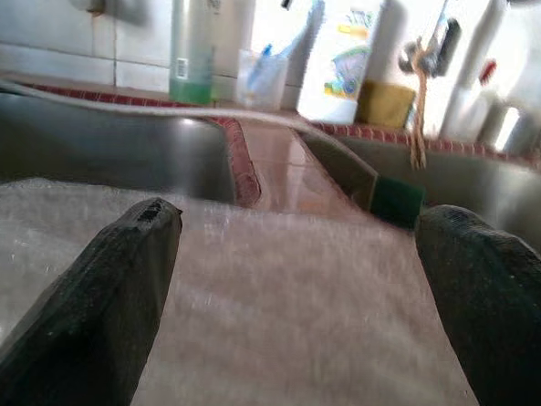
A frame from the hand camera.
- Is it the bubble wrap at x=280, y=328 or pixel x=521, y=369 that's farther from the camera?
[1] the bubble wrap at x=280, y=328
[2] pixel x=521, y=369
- [1] the bubble wrap at x=280, y=328
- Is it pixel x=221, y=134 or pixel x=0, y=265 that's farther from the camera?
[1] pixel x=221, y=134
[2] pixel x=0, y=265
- [1] pixel x=221, y=134
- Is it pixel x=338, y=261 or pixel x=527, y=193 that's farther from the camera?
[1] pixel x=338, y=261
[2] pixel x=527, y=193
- [2] pixel x=527, y=193
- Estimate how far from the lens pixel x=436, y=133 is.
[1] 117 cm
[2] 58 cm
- [2] 58 cm
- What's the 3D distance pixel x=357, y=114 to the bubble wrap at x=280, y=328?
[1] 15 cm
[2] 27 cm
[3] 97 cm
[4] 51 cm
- [4] 51 cm
